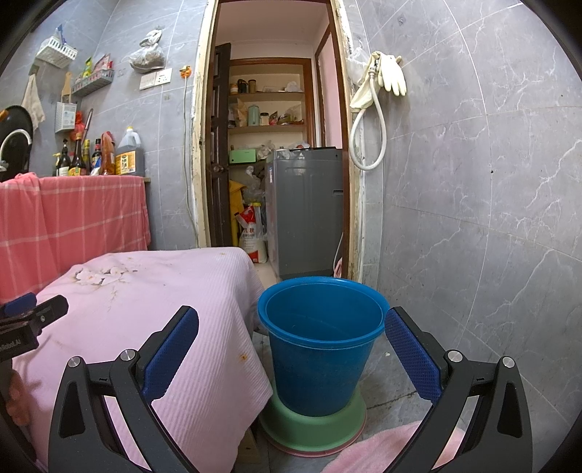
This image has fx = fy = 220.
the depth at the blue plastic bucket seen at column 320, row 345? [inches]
Roughly 12.3 in from the viewpoint.
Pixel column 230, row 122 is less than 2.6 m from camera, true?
yes
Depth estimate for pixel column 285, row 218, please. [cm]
Somewhere near 132.6 cm.
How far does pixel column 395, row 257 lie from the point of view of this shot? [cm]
Pixel column 395, row 257 sits about 89.0 cm away.
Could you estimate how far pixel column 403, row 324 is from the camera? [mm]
Close to 85 mm.
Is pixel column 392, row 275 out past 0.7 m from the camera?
yes
